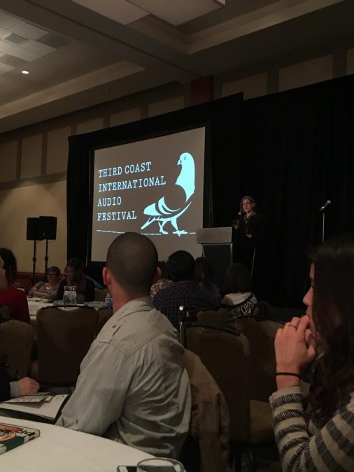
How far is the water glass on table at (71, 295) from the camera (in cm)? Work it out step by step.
Endpoints: (70, 285), (70, 305)
Actual span ≈ 18.0 cm
Span in the image = 305 - 285 = 20 px
Focal length ≈ 510 px
Distance from the camera = focal length × actual span / span in the image = 510 × 18.0 / 20 = 459.0 cm
